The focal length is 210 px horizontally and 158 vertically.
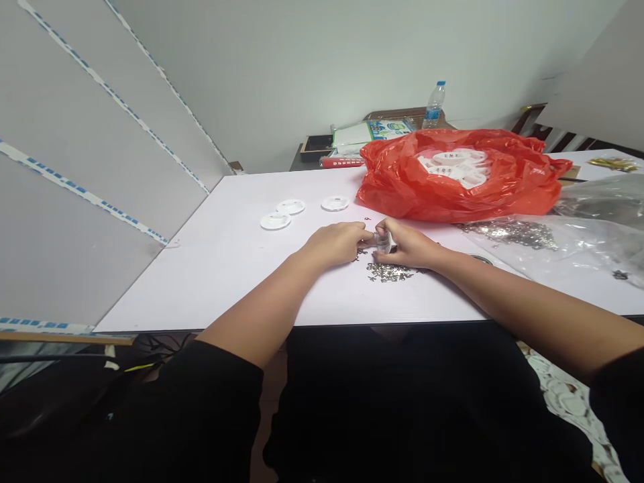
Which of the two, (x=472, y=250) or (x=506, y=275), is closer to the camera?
(x=506, y=275)

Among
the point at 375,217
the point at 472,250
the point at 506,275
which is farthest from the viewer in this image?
the point at 375,217

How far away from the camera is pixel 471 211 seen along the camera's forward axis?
1.133ft

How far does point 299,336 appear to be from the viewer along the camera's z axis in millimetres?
462

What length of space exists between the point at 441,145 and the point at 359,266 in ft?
1.47

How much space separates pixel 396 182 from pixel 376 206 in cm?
9.6

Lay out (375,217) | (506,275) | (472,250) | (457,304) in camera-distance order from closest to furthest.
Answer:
(506,275) → (457,304) → (472,250) → (375,217)

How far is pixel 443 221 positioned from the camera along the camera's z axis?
1.335 ft

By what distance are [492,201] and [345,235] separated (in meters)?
0.23

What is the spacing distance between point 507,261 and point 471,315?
0.15 m

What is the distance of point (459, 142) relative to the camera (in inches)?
19.07

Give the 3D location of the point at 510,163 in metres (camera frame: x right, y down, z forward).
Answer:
(0.344, -0.189, 0.359)

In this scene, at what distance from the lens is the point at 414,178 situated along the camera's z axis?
332 mm

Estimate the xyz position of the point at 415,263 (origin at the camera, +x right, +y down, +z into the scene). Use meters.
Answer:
(0.143, 0.045, 0.312)

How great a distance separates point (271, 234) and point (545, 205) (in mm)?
524

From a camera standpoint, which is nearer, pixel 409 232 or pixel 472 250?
pixel 409 232

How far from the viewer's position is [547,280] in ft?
0.96

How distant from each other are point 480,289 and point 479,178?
0.924ft

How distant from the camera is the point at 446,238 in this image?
384mm

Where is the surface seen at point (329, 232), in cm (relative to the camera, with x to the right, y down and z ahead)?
(1.2, -1.8, 32.6)

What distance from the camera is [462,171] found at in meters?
0.41

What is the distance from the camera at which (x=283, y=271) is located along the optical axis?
0.29m

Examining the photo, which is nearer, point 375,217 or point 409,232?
point 409,232
